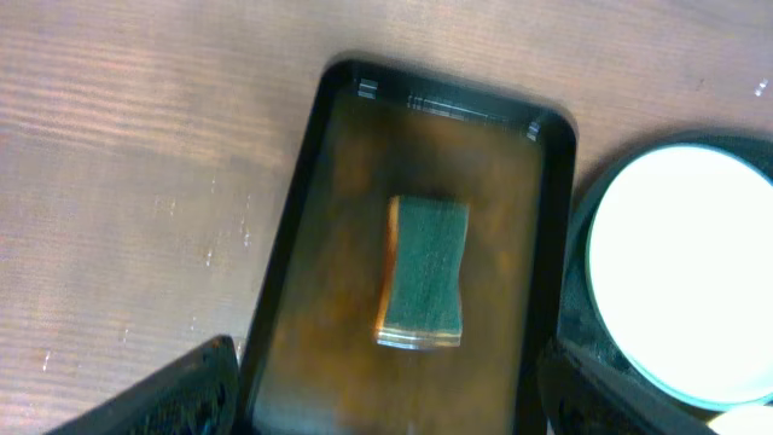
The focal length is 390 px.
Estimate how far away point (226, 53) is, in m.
0.305
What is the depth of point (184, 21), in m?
0.307
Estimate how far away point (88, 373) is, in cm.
24.6
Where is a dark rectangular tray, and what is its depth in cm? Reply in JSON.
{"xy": [336, 380], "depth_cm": 26.0}
